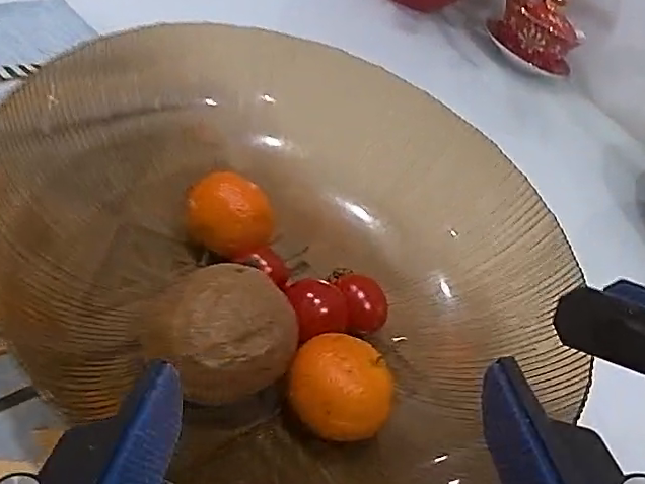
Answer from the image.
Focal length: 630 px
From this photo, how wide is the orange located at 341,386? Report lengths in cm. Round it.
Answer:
The breadth of the orange located at 341,386 is about 4 centimeters.
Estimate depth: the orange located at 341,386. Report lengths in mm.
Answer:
Along the camera's viewing axis, the orange located at 341,386 is 234 millimeters out.
